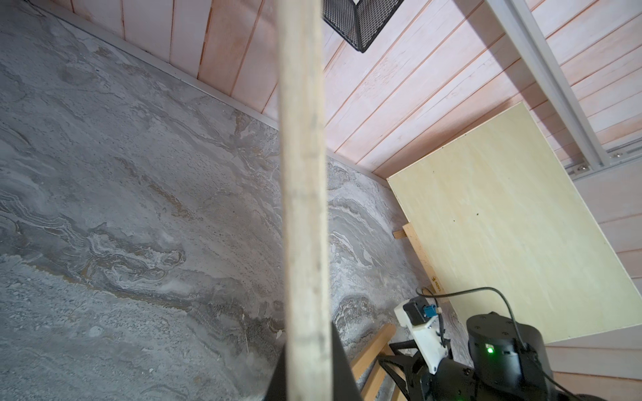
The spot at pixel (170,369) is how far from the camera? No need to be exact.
Depth: 26 cm.

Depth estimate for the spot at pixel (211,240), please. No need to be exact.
Depth: 34 cm.

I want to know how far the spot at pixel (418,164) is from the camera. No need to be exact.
Its depth is about 52 cm.

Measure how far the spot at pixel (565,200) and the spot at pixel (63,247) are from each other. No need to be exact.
Close to 77 cm.

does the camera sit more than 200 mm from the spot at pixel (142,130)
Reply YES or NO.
YES

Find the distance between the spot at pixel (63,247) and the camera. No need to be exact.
The depth is 25 cm.

